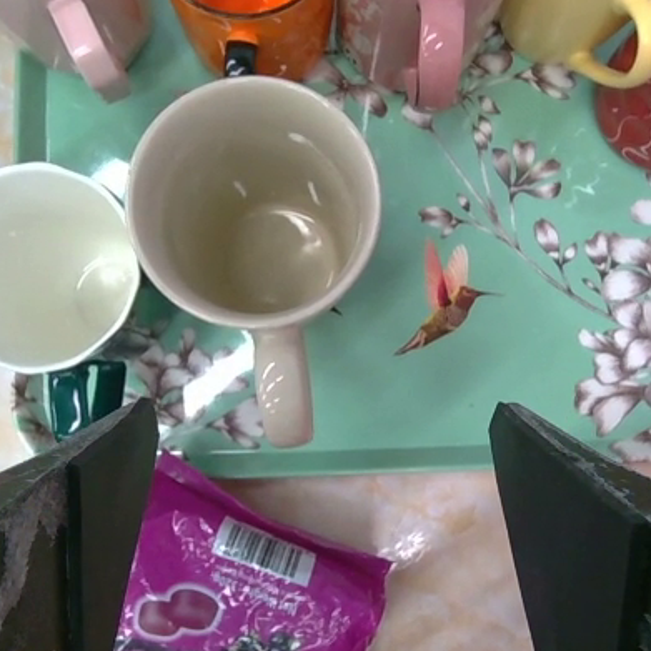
A curtain is lowered over the photo from its top edge. Which of the purple packet at pixel column 250, row 618 or the mug at pixel column 253, row 202 gets covered first?
1: the purple packet 2: the mug

2: the mug

For someone behind the camera facing the same way, is the tray at pixel column 646, row 318 on their left-hand side?
1: no 2: yes

1: no

